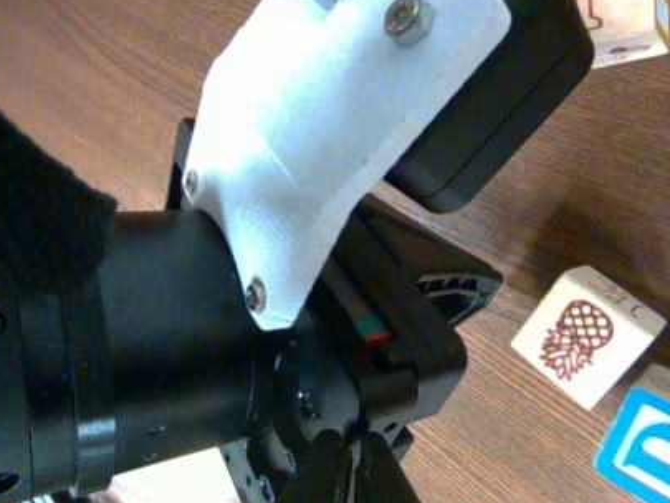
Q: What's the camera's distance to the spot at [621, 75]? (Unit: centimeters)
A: Roughly 17.1 centimetres from the viewpoint.
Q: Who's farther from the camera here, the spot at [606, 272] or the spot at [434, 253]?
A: I'd go with the spot at [606, 272].
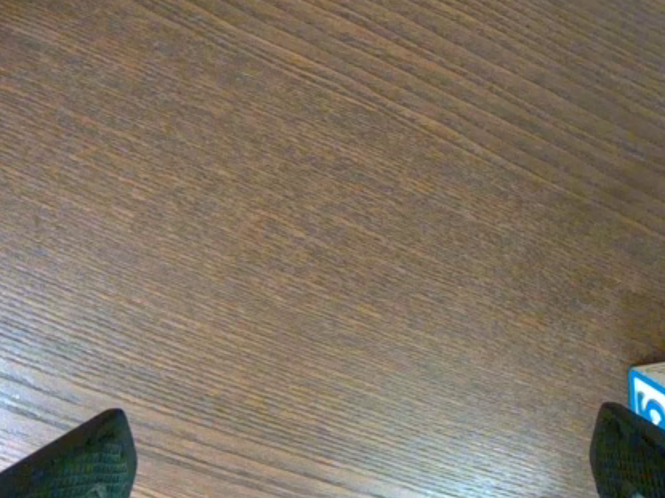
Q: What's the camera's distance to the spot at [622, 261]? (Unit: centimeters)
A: Roughly 20.9 centimetres from the viewpoint.
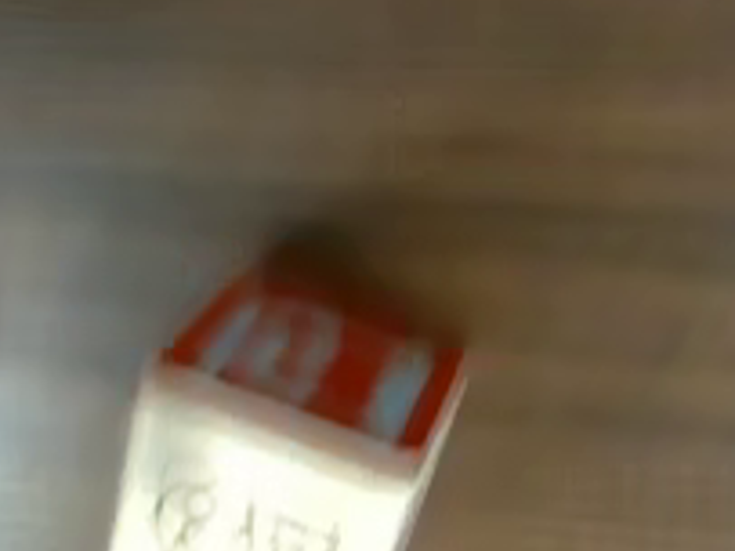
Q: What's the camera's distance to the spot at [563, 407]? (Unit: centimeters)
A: Roughly 13.9 centimetres from the viewpoint.
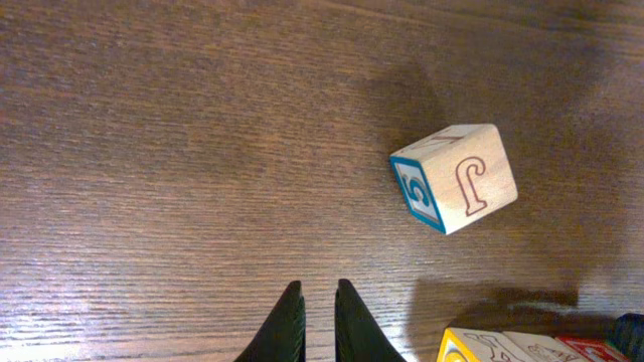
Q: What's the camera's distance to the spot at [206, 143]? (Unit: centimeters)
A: Roughly 12.7 centimetres from the viewpoint.
